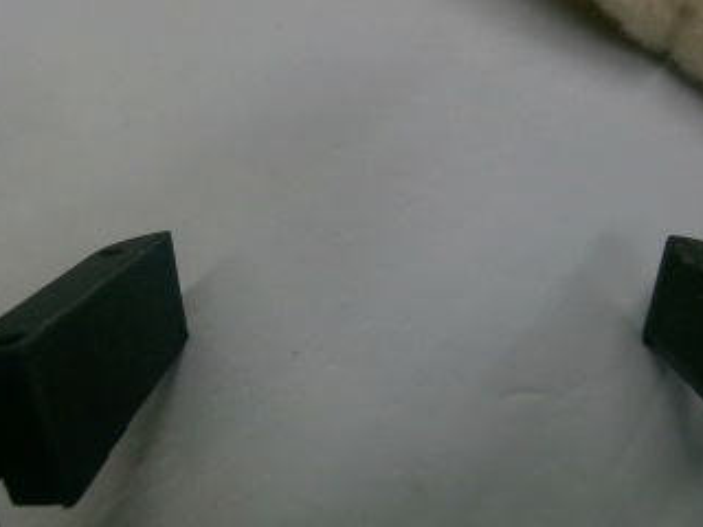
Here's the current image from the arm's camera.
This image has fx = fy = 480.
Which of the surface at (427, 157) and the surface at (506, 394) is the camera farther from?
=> the surface at (427, 157)
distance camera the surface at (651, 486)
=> 0.081 m
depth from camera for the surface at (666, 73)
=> 0.123 m
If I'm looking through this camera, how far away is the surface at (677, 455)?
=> 0.083 m
